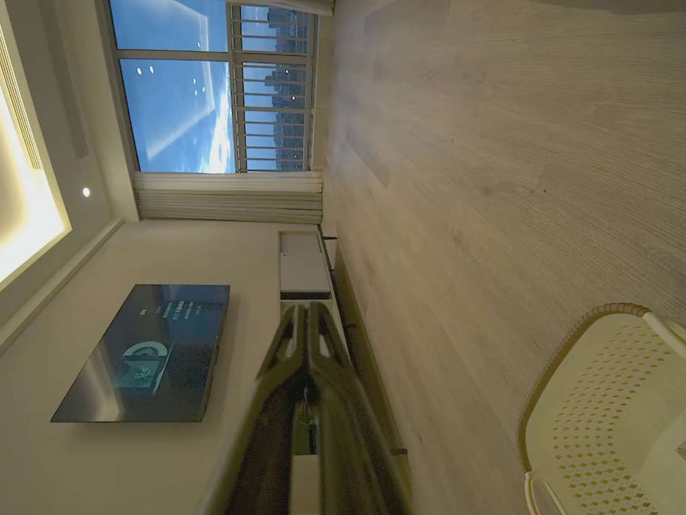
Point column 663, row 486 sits 49.2 cm from the camera.
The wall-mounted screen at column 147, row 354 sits 196.3 cm from the camera.
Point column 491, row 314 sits 91.3 cm from the camera.
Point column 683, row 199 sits 48.5 cm from the camera.
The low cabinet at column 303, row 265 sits 253.1 cm from the camera.
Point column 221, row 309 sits 239.4 cm from the camera.
